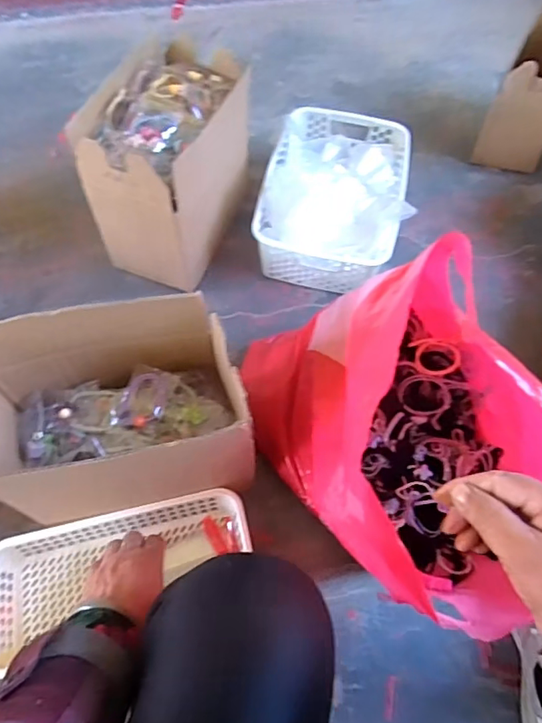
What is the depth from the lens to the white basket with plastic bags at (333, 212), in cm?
80.8
